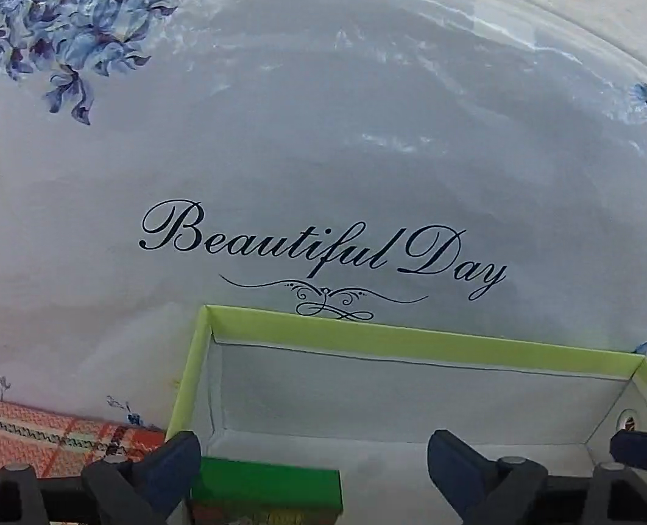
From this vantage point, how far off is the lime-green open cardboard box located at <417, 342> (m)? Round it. 0.22 metres.
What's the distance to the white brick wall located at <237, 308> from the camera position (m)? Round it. I don't see the white brick wall anywhere in the frame.
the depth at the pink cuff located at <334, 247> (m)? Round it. I don't see the pink cuff anywhere in the frame.
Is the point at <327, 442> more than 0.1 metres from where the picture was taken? Yep.
